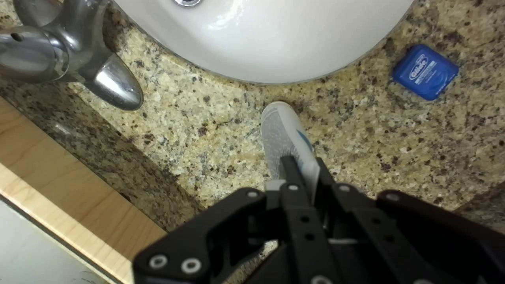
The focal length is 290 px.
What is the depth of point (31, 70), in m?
0.241
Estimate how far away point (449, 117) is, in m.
0.317
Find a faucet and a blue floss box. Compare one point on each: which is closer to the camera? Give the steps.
Faucet: at (53, 48), depth ≈ 24.8 cm
Blue floss box: at (425, 72), depth ≈ 28.4 cm
Comparison: 24.8 < 28.4
Closer: faucet
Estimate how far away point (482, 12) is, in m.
0.276
